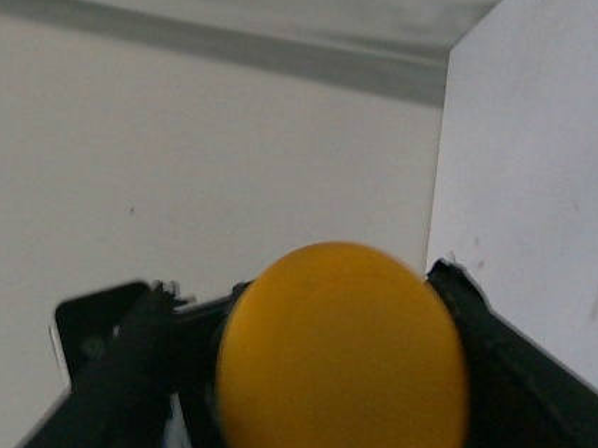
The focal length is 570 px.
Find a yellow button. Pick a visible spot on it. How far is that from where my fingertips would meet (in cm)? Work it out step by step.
Where the fingertips would meet: at (272, 288), depth ≈ 10.0 cm
Yellow button: at (343, 375), depth ≈ 7.8 cm
Forward = object depth - fingertip depth = 7.8 - 10.0 = -2.2 cm
Right of the fingertips ≈ 0.8 cm
Down from the fingertips ≈ 0.7 cm
Distance = sqrt(forward^2 + right^2 + down^2) = sqrt((-2.2)^2 + 0.8^2 + 0.7^2) = 2.4 cm
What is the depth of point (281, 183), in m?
0.798
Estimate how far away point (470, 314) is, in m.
0.087
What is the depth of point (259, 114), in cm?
81.2
